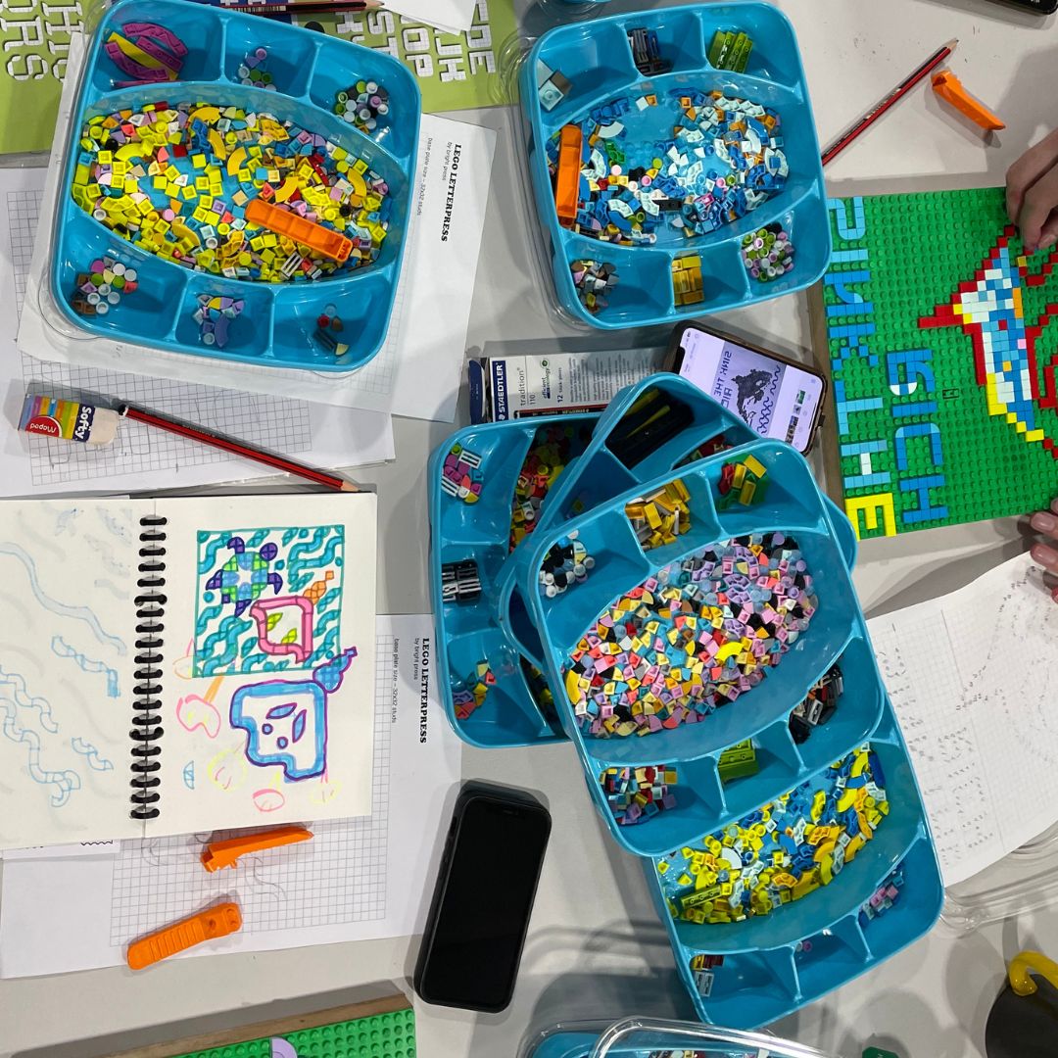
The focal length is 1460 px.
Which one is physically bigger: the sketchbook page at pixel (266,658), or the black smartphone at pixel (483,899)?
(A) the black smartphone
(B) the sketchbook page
(B)
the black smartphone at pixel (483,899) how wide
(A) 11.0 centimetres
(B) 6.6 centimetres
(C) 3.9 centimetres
(B)
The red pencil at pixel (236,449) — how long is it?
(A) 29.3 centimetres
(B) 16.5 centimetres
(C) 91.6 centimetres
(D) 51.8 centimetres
(B)
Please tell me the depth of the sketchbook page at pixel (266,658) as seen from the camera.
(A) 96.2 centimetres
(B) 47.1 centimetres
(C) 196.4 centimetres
(A)
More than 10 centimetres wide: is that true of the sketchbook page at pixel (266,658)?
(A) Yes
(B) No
(A)
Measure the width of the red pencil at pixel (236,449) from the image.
0.7 centimetres.
